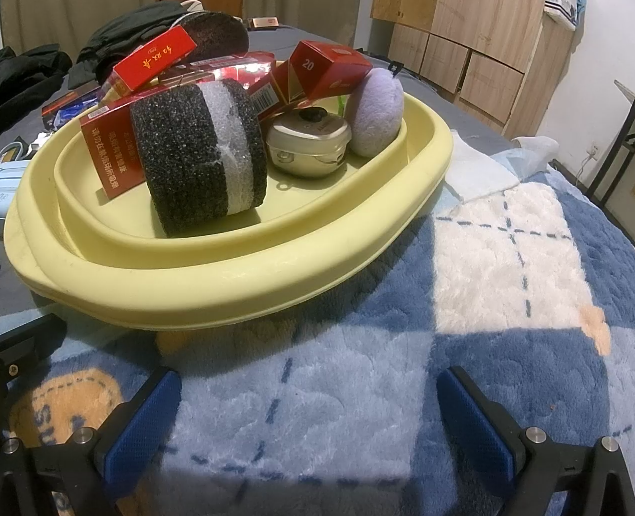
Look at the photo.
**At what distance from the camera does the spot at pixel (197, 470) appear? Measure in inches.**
The spot at pixel (197, 470) sits about 3.1 inches away.

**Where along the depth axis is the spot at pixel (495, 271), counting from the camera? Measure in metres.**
The depth is 0.136 metres.

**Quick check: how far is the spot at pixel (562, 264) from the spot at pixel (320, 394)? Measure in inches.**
About 5.9 inches, straight-line.

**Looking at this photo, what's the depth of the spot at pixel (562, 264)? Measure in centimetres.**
Estimated at 13.8 centimetres.

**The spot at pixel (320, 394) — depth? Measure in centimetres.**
About 10.2 centimetres from the camera.

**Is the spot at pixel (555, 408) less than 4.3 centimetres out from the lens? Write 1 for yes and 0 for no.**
0

